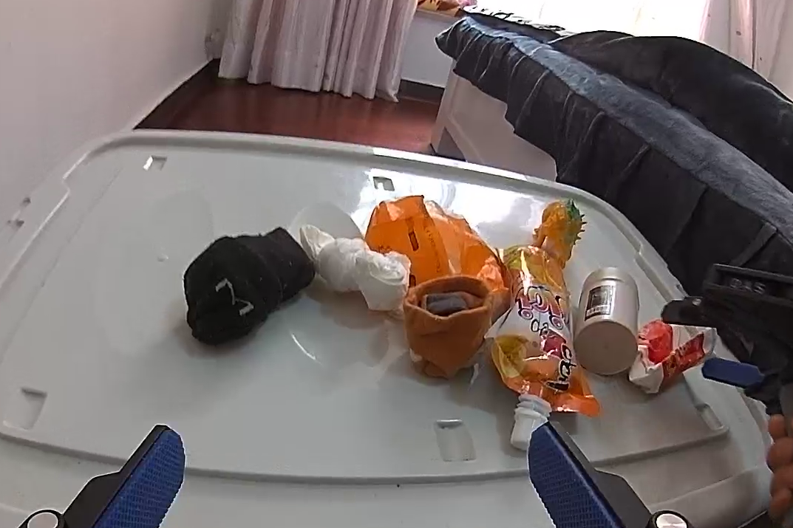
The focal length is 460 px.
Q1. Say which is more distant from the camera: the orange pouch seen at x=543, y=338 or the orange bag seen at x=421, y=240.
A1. The orange bag, I'd say.

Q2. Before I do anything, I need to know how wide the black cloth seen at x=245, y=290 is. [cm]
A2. 5 centimeters or so.

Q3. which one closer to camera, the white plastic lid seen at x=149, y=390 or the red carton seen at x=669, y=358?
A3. Looks like the white plastic lid.

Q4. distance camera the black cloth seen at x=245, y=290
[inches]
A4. It's 9 inches away.

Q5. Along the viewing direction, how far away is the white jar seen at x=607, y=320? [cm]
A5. I'd estimate 27 centimeters.

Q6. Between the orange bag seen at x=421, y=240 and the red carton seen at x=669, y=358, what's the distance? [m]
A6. I get 0.19 meters.

